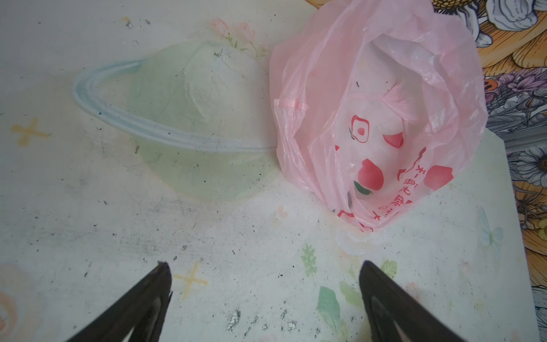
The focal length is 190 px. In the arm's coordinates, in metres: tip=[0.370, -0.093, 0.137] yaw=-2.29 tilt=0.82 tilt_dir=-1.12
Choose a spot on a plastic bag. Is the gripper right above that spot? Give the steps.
Plastic bag: pixel (377, 86)
Going straight down, the gripper lands at: (219, 246)
Error right in the picture ≈ 0.289 m
Error up in the picture ≈ 0.264 m
Picture right, in the arm's axes = (cos(yaw), sin(yaw)) = (cos(-2.29), sin(-2.29)) = (-0.659, -0.752)
Picture up, in the arm's axes = (-sin(yaw), cos(yaw)) = (0.752, -0.659)
Move = error right · picture right + error up · picture up = 0.289 · (-0.659, -0.752) + 0.264 · (0.752, -0.659) = (0.008, -0.391) m
Target = tip + move = (0.370, -0.093) + (0.008, -0.391) = (0.378, -0.484) m
Length of the move = √(0.008² + (-0.391)²) = 0.391 m
Lined up (within 0.02 m)? 0.391 ≥ 0.02, so no
